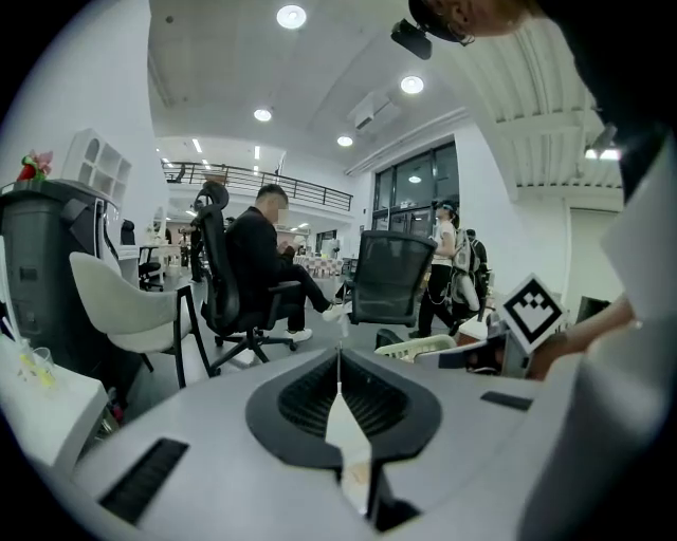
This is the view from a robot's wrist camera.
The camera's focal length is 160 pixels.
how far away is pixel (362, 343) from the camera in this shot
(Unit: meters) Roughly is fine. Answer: about 1.45 m
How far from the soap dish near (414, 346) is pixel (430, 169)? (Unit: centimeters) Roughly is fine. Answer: about 561 cm
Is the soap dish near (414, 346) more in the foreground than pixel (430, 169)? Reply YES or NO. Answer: YES
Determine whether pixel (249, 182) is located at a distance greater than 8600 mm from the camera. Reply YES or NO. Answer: NO
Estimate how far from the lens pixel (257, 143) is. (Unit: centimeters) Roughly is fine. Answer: about 453 cm
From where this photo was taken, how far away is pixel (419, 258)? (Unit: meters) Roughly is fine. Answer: about 0.92 m
